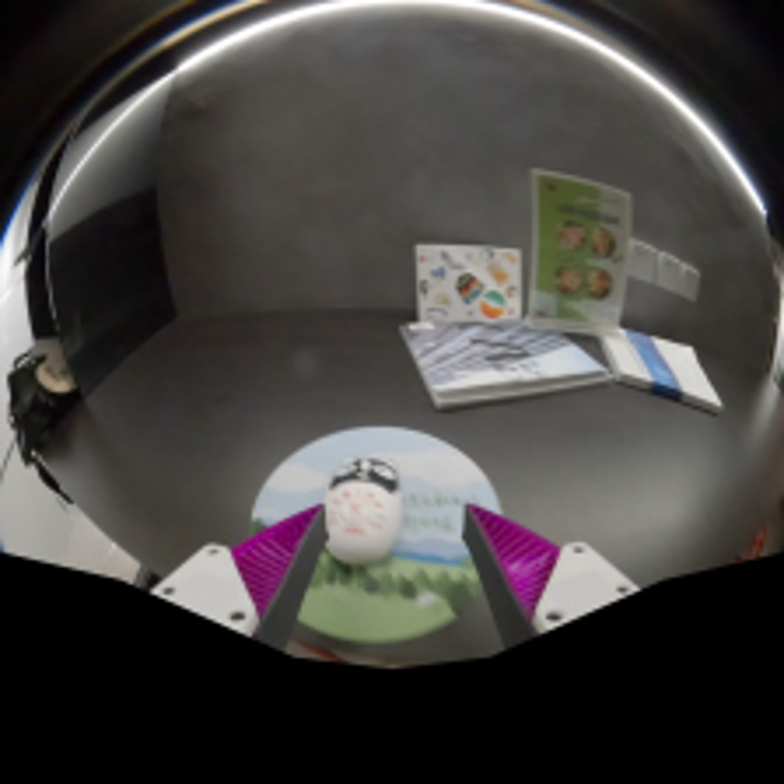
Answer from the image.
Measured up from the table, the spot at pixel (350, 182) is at 28 cm.
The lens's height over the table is 23 cm.
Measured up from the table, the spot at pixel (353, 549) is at 3 cm.
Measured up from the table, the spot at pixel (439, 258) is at 13 cm.
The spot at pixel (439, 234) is 17 cm above the table.
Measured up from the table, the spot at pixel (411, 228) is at 18 cm.
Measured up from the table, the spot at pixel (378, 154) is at 34 cm.
